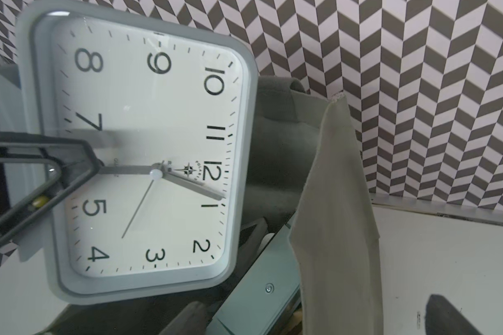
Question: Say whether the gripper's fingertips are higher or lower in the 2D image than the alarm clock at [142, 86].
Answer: Lower

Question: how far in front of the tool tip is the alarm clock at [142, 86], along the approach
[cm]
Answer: Approx. 8.5 centimetres

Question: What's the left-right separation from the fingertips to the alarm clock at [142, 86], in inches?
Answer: 3.4 inches left

